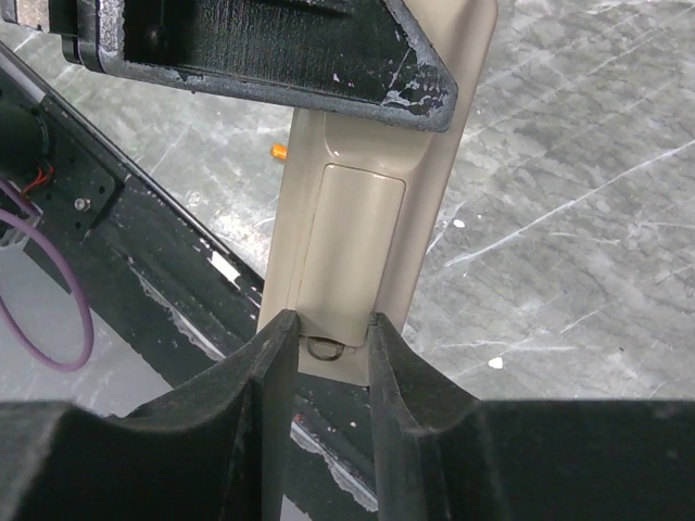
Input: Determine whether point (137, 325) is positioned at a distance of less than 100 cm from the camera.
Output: Yep
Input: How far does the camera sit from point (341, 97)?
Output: Approximately 11.6 cm
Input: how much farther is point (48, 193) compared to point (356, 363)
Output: Approximately 26.6 cm
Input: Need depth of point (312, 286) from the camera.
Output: Approximately 14.3 cm
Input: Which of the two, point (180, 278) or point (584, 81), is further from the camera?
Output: Point (180, 278)
